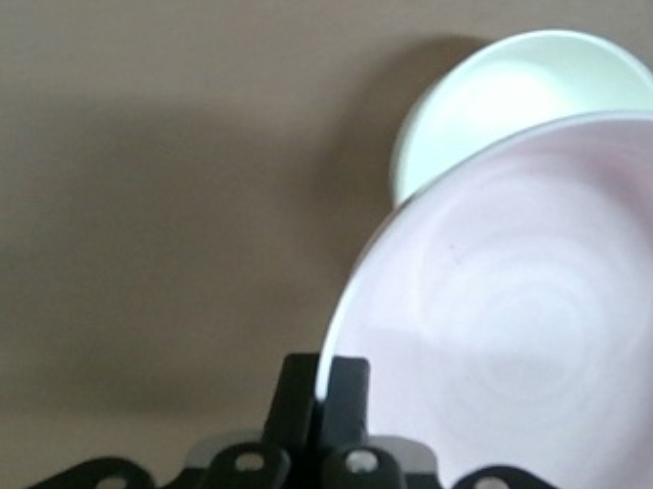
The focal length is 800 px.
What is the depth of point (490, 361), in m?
0.203
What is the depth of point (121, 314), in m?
0.308
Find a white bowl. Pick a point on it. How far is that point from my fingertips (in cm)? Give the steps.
Where the fingertips would meet: at (325, 435), depth ~ 16.4 cm
White bowl: at (523, 97), depth ~ 31.4 cm
Ahead = object depth - fingertip depth = 31.4 - 16.4 = 15.0 cm
Right of the fingertips ~ 6.9 cm
Down from the fingertips ~ -7.7 cm
Straight-line distance = sqrt(ahead**2 + right**2 + down**2) = sqrt(15.0**2 + 6.9**2 + (-7.7)**2) = 18.2 cm
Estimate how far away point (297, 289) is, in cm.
32.5
